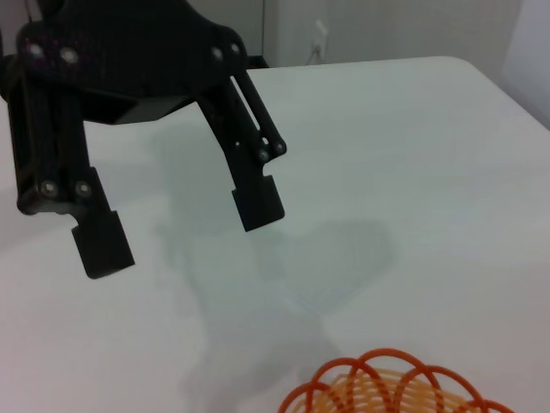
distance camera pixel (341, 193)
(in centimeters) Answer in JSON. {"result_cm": 47.0}
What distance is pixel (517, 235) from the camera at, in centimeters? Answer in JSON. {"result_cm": 44.6}
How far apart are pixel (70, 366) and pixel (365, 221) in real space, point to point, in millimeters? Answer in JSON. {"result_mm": 227}
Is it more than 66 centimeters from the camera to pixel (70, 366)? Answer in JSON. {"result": false}
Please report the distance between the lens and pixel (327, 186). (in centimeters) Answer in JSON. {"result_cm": 47.6}
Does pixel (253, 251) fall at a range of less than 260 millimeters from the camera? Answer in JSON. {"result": false}
